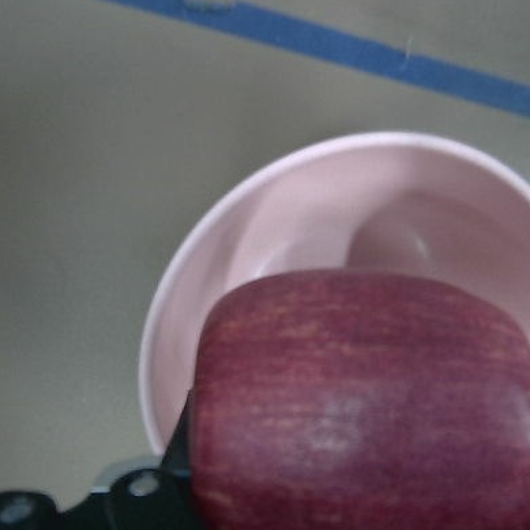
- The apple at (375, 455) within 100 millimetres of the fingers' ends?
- Yes
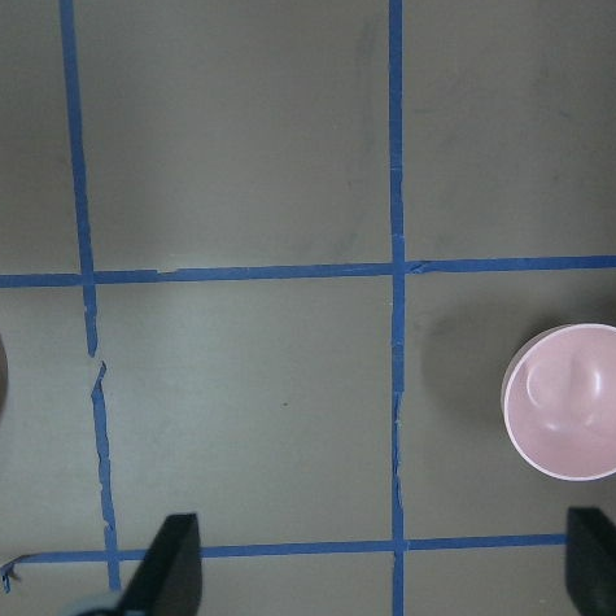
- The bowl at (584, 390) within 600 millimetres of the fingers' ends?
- Yes
